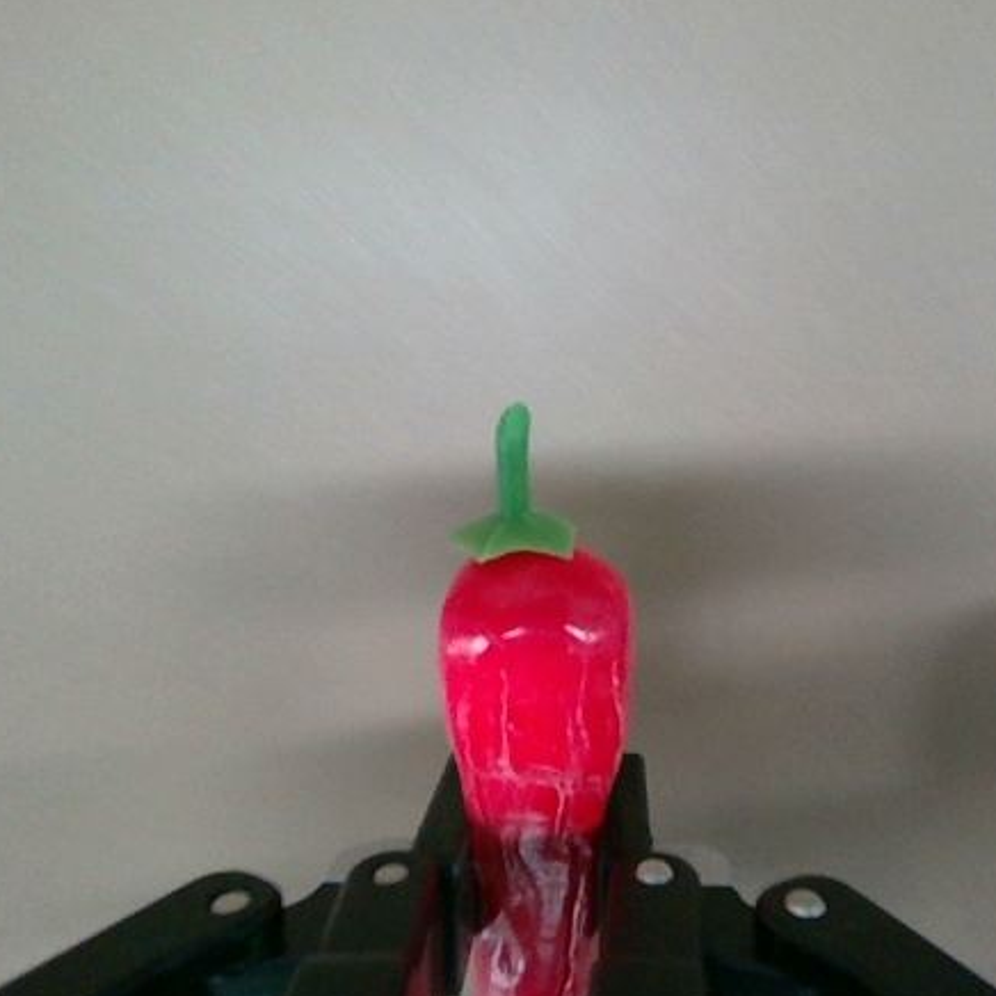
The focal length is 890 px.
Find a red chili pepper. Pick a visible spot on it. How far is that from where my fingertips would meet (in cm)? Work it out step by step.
Where the fingertips would meet: at (543, 806), depth ≈ 16.4 cm
Red chili pepper: at (537, 611), depth ≈ 12.4 cm
Ahead = object depth − fingertip depth = 12.4 − 16.4 = -4.0 cm
Right of the fingertips ≈ 0.2 cm
Down from the fingertips ≈ -4.3 cm
Total distance = √(ahead² + right² + down²) = √((-4.0)² + 0.2² + (-4.3)²) = 5.9 cm
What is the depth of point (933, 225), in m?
0.21
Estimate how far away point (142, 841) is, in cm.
22.1
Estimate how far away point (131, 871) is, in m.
0.22
